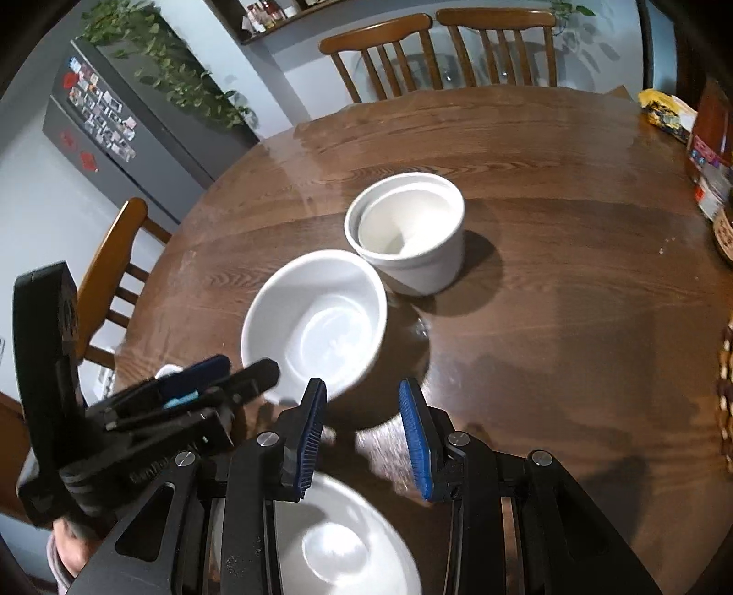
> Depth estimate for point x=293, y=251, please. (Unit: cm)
30.0
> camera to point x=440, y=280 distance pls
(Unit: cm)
19.5
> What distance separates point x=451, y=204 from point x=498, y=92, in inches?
14.5
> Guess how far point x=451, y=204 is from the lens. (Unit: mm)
176
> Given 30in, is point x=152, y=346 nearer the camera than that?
yep
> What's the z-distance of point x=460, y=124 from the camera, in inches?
12.1
